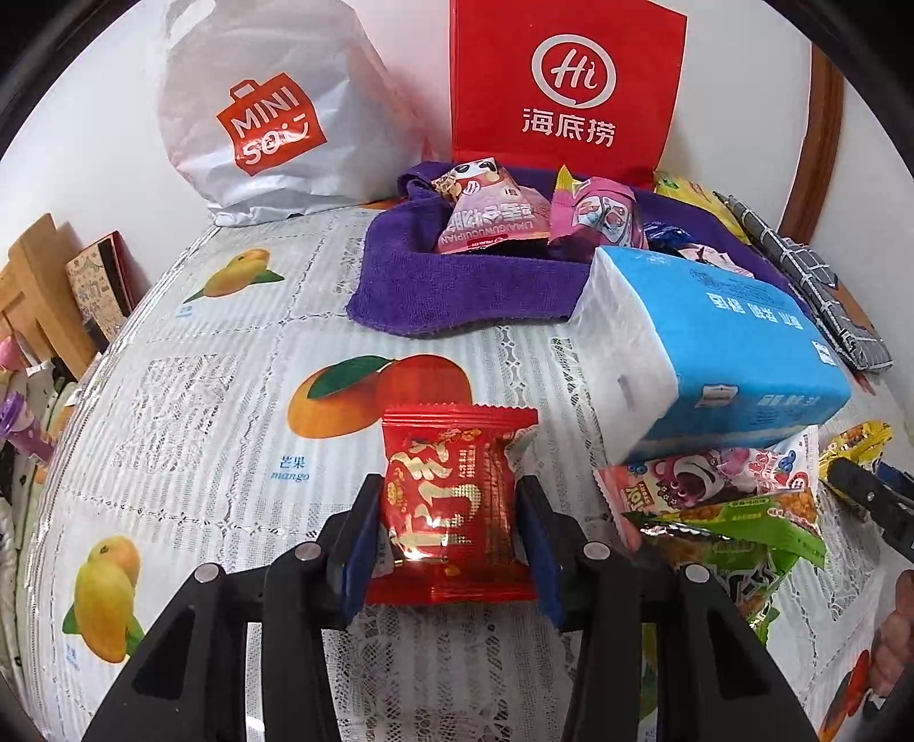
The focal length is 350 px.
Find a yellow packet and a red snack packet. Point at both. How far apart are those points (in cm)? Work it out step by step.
Yellow packet: at (674, 186), depth: about 30.6 cm
Red snack packet: at (449, 480), depth: about 9.7 cm
Offset in the image plane: about 39.0 cm
Depth offset = 30.6 - 9.7 = 20.9 cm
Total distance = sqrt(offset in the image plane^2 + depth offset^2) = sqrt(39.0^2 + 20.9^2) = 44.2 cm
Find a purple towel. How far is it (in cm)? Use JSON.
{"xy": [414, 289], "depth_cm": 16.3}
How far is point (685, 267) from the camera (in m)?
0.13
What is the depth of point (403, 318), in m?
0.17
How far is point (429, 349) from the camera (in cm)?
17.2
